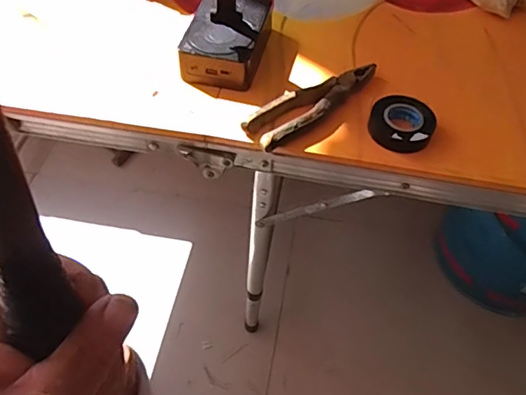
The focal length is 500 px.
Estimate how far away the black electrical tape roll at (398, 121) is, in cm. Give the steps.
Edges: (367, 124), (437, 124)
Real size across the view ≈ 6.8 cm
Apparent size = 437 − 367 = 70 px
Distance from the camera = focal length × real size / apparent size = 500 × 6.8 / 70 = 48.6 cm
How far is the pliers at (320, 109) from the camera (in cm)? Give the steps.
Edges: (249, 136), (372, 63)
Real size across the view ≈ 14.4 cm
Apparent size = √((372 − 249)² + (136 − 63)²) = 143 px
Distance from the camera = focal length × real size / apparent size = 500 × 14.4 / 143 = 50.3 cm
